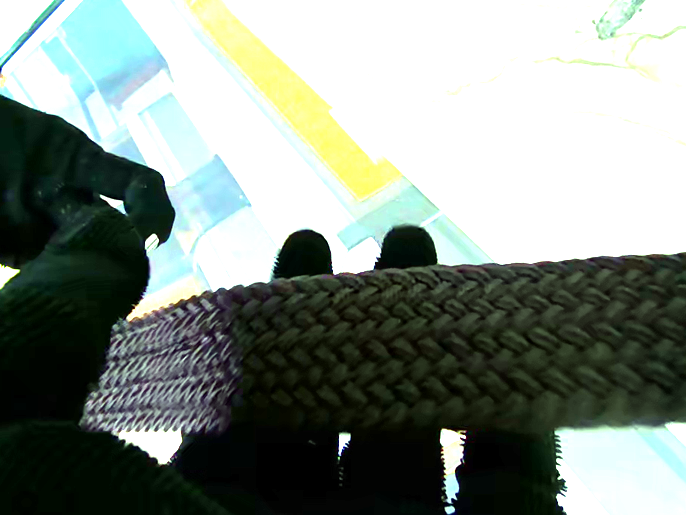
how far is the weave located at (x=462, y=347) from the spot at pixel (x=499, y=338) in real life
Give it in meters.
0.006 m
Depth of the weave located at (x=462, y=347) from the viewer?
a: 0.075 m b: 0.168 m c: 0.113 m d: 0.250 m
a
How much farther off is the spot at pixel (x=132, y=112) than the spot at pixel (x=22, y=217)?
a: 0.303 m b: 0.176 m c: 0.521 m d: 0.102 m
c
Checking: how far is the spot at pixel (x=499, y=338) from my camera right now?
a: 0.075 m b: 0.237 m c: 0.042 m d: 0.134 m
a
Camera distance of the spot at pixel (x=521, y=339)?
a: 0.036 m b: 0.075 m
b
